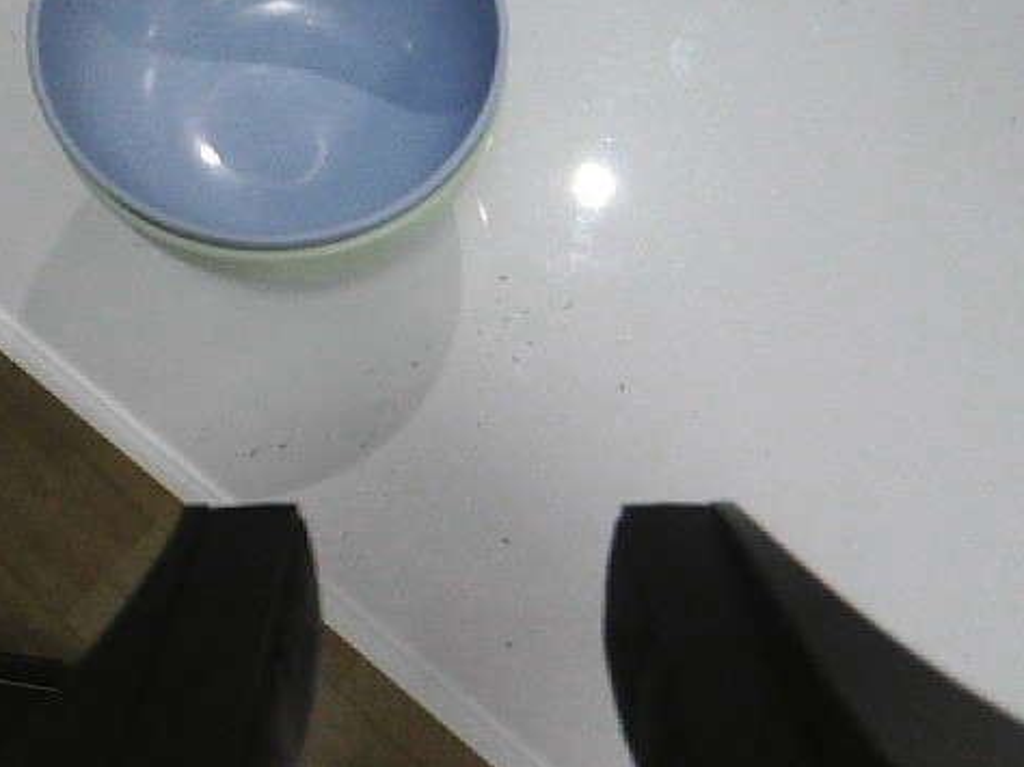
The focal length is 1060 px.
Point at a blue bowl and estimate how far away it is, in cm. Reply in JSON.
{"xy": [266, 27], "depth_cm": 36.1}
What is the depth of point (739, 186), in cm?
36.7
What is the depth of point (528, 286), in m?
0.349
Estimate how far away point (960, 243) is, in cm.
35.9
